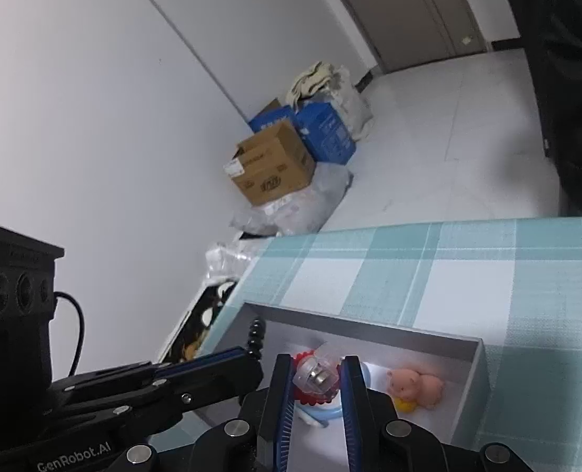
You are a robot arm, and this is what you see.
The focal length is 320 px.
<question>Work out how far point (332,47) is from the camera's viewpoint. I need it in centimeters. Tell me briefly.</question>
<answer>Relative to the camera, point (332,47) sits at a depth of 194.8 centimeters.</answer>
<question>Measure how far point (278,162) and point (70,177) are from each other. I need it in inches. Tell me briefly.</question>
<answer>The estimated distance from point (70,177) to point (278,162) is 28.2 inches.</answer>
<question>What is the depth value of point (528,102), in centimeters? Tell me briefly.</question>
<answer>Point (528,102) appears at a camera distance of 105.1 centimeters.</answer>
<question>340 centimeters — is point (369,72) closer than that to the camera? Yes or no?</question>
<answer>Yes</answer>
